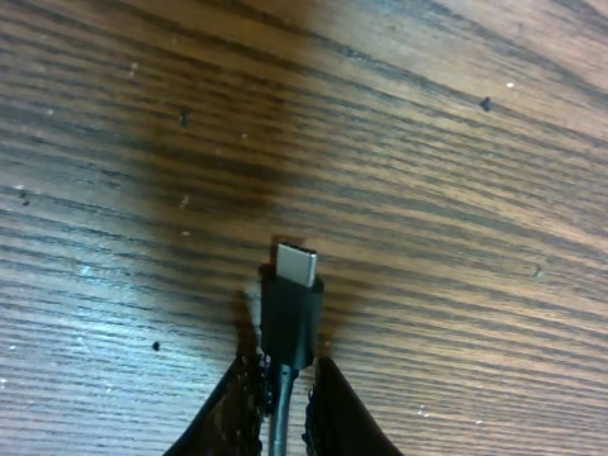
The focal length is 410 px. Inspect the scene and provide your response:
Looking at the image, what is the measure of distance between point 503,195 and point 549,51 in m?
0.03

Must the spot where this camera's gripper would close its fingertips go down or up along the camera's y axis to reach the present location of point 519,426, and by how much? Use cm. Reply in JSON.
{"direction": "down", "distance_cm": 2.5}

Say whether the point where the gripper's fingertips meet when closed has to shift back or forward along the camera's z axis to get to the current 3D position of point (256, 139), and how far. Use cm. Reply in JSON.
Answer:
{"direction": "back", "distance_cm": 2.2}

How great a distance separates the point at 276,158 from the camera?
75mm

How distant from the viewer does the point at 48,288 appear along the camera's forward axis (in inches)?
3.15

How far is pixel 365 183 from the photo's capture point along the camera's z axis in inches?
3.17

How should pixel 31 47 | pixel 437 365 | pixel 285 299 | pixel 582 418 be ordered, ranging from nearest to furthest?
pixel 31 47
pixel 285 299
pixel 437 365
pixel 582 418

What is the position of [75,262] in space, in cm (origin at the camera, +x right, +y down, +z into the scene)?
(-4.4, 0.7, 7.8)

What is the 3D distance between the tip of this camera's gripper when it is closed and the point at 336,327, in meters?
0.01

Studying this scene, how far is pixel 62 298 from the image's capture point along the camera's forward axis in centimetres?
8.1

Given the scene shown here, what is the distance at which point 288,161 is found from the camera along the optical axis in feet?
0.25

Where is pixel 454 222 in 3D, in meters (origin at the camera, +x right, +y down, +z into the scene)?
(0.032, -0.001, 0.088)

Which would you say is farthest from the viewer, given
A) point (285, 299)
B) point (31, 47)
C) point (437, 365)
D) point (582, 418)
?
point (582, 418)

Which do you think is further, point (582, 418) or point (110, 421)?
point (582, 418)

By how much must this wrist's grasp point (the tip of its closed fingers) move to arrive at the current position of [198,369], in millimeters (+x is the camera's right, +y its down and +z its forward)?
(-22, -2, 0)

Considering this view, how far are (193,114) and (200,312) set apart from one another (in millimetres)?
42

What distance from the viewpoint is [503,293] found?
0.10 meters

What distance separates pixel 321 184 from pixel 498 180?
0.04m

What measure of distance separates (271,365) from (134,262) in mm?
37

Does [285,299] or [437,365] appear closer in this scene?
[285,299]

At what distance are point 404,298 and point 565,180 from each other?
42 mm

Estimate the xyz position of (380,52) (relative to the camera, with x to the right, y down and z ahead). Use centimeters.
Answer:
(1.3, -3.0, 7.0)

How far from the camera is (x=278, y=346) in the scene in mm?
87

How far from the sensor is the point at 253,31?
0.07 meters

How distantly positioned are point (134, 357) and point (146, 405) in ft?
0.05

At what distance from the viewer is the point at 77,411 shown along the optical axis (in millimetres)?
95

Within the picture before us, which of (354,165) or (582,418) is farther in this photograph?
(582,418)
